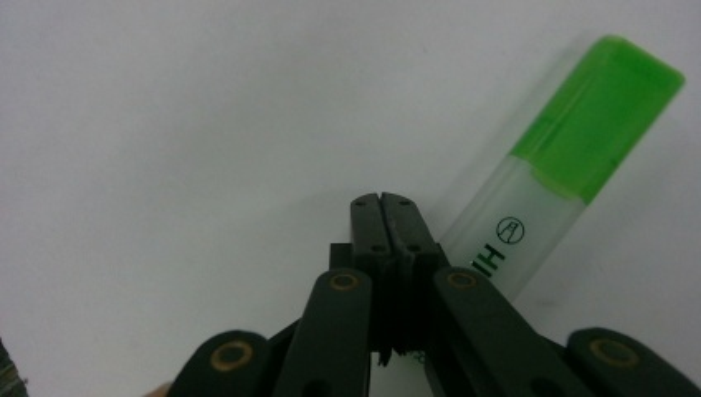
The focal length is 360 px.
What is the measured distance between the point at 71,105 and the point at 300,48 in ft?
0.338

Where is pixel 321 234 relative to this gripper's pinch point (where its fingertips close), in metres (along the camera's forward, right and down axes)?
(0.022, -0.021, 0.006)

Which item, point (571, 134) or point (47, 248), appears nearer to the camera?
point (571, 134)

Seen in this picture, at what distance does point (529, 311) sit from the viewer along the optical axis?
0.123 metres

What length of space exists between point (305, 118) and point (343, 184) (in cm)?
2.9

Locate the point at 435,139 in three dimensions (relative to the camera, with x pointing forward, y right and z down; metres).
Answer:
(0.129, 0.031, -0.021)

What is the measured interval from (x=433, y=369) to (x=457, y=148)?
0.258 feet

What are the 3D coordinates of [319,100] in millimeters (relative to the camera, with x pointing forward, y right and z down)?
(136, -12, -37)

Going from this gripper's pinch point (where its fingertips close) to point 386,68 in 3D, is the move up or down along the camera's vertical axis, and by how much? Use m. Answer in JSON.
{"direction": "up", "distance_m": 0.055}

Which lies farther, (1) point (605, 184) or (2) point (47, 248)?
(2) point (47, 248)

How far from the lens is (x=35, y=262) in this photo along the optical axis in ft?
0.507

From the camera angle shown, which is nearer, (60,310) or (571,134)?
(571,134)

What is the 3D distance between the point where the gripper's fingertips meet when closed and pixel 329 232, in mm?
28

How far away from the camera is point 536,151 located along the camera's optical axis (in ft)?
0.384

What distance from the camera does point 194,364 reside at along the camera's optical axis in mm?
55

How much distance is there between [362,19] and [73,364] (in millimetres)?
185

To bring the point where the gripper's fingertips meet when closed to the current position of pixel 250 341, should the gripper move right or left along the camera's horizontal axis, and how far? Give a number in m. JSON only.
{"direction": "left", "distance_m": 0.026}

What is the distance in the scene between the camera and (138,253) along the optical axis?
14.7 cm

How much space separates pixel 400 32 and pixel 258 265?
0.103 meters

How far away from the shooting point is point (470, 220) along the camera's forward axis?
0.399 ft

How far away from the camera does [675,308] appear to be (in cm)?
11.6

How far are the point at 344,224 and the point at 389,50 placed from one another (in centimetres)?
6.6

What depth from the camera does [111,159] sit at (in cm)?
15.0

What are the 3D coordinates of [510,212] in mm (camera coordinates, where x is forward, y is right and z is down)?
(119, 53, 5)

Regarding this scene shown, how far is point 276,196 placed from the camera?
138mm
